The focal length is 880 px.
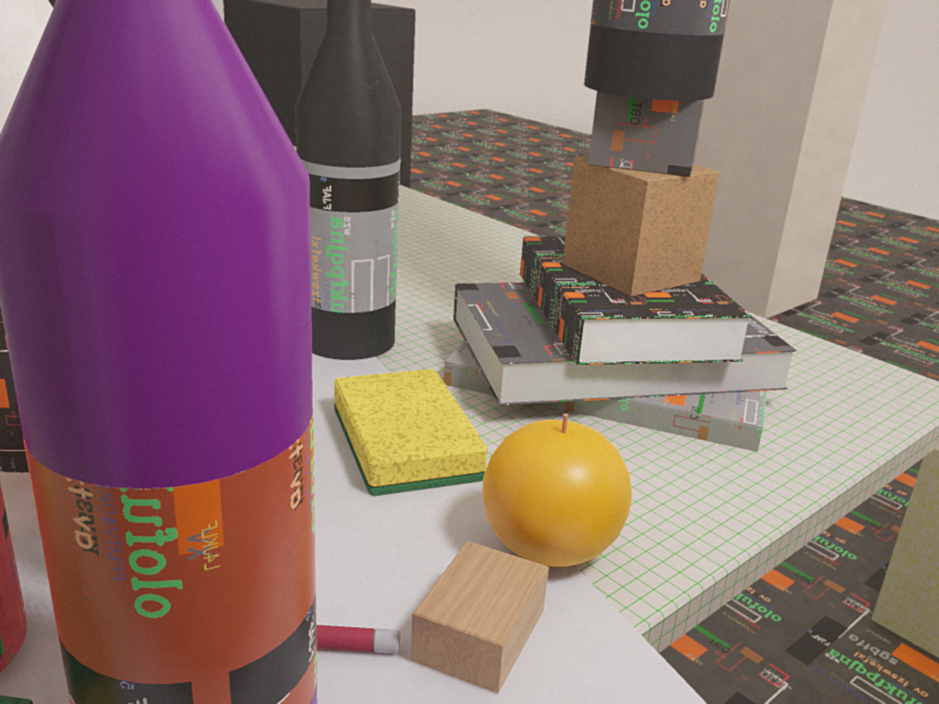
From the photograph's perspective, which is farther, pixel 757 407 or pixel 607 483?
pixel 757 407

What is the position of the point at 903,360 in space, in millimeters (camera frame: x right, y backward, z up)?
(1376, -2804, -28)

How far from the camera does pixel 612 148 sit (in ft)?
1.97

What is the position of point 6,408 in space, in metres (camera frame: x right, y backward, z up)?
(-0.227, -0.434, -0.028)

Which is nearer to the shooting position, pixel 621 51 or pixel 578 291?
pixel 621 51

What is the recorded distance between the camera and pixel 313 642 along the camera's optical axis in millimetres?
321

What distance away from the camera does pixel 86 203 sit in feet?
0.70

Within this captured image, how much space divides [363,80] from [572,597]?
372 mm

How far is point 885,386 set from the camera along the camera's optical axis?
705 millimetres

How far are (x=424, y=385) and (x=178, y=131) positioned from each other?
0.39 metres

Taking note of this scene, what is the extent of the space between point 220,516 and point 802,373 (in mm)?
575

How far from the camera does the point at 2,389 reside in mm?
430

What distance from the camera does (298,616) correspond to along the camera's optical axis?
0.30 m

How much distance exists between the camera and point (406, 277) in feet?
2.84

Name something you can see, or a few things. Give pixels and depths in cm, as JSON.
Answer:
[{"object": "box", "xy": [638, 225], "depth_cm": 59.4}, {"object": "block", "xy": [479, 615], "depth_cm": 39.2}]

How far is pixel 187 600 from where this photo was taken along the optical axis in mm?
265

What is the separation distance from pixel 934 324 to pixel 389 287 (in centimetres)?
296.9

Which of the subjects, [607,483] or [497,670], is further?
[607,483]
